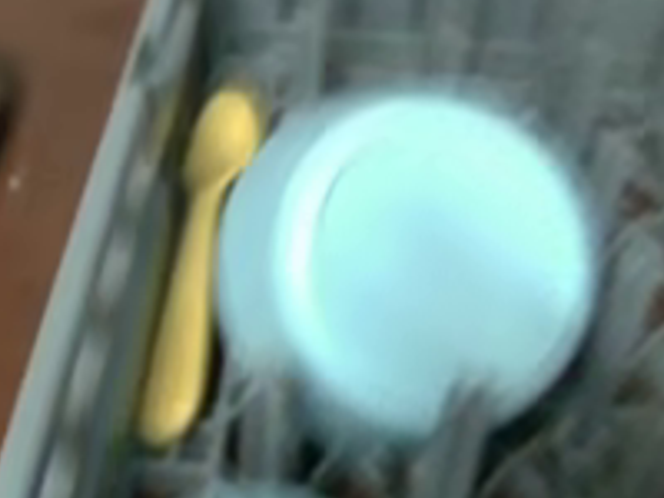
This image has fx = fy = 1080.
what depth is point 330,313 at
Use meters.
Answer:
0.302 meters
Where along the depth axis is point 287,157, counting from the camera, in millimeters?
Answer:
326 millimeters
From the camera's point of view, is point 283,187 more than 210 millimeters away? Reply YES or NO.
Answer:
YES
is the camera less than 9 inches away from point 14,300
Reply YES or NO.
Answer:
NO
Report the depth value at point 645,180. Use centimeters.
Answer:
45.3 centimeters
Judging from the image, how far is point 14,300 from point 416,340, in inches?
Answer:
7.1 inches
